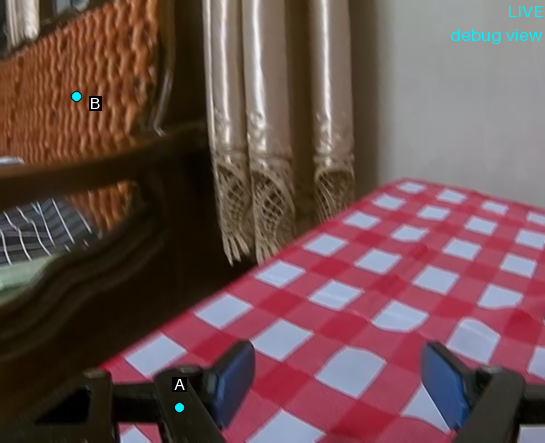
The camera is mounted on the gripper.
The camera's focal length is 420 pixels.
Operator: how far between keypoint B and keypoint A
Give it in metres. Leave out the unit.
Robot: 0.94
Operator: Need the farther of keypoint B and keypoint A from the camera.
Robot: keypoint B
